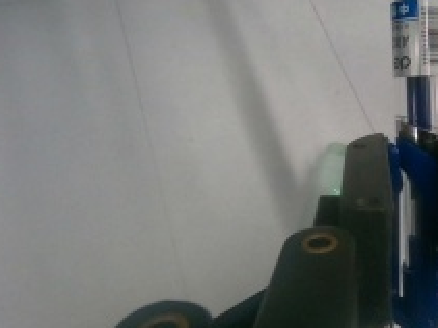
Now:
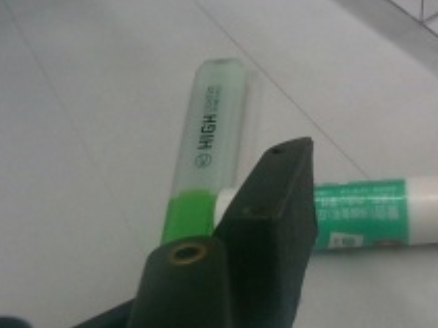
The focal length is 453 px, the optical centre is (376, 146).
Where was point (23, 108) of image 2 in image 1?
[102, 124]
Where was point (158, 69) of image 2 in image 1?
[269, 121]
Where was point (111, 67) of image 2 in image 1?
[213, 98]
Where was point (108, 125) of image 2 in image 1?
[198, 185]
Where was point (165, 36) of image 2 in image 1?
[283, 73]
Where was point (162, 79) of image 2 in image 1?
[271, 138]
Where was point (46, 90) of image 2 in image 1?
[133, 106]
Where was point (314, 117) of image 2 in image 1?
out of view
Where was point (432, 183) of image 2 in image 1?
out of view
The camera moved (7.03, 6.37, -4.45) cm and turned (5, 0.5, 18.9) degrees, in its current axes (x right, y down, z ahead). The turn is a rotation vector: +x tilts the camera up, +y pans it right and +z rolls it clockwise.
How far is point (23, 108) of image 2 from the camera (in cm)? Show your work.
Match in image 1: (102, 124)
Lens distortion: small
Corrected for the turn = (102, 124) rotated by (-5, -0.5, -18.9) degrees = (109, 255)
Parallax in y = 255 - 108 = 147 px
Pixels from centre = 255 - 146 = 109 px
Depth = (focal length × move down - pixels from centre × move ahead) / parallax = (453 × 6.37 - 109 × (-4.45)) / 147 = (2885.61 - (-485.05)) / 147 = 3370.66 / 147 = 22.9 cm
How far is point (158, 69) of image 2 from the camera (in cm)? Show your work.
Match in image 1: (269, 121)
Lens distortion: small
Corrected for the turn = (269, 121) rotated by (-5, -0.5, -18.9) degrees = (269, 197)
Parallax in y = 197 - 69 = 128 px
Pixels from centre = 197 - 146 = 51 px
Depth = (focal length × move down - pixels from centre × move ahead) / parallax = (453 × 6.37 - 51 × (-4.45)) / 128 = (2885.61 - (-226.95)) / 128 = 3112.56 / 128 = 24.3 cm
